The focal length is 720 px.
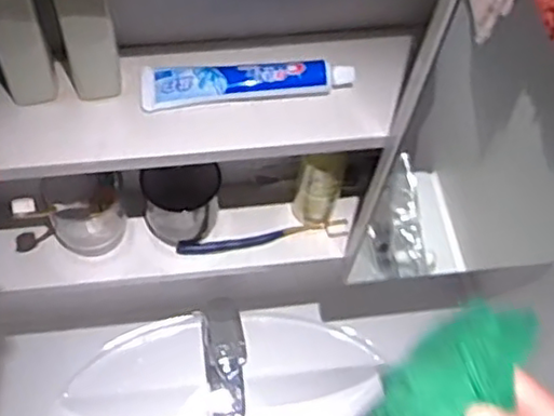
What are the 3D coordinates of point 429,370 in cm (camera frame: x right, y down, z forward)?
(8.9, 9.5, 43.0)

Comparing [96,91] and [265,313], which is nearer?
[96,91]

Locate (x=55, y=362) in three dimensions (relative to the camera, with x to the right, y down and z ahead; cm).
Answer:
(-33.2, 23.2, 105.9)

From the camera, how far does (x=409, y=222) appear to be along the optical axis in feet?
3.861

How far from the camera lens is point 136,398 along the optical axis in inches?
43.41

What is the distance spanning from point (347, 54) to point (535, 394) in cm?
31.6

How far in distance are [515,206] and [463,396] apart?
646 millimetres

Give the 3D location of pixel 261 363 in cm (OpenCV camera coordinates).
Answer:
(-2.5, 25.2, 116.5)

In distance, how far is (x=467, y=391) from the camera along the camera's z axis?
42.0 cm

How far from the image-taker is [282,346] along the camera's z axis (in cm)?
115.9

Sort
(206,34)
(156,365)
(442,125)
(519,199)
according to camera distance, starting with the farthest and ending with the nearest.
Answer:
(442,125)
(156,365)
(519,199)
(206,34)

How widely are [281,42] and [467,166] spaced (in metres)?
0.624

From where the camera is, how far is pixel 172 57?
630 millimetres

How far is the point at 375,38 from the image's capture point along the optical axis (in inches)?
23.88

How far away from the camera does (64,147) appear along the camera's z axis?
0.571 metres

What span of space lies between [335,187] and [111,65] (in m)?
0.272

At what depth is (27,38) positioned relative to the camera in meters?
0.523

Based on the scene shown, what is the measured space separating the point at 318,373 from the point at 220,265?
466mm

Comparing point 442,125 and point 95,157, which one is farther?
point 442,125

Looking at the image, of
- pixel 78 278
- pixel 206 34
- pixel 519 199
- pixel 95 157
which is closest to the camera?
pixel 95 157

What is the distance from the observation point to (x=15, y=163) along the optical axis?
559 mm

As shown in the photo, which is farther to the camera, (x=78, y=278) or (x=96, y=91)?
(x=78, y=278)

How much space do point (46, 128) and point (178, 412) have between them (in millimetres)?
706
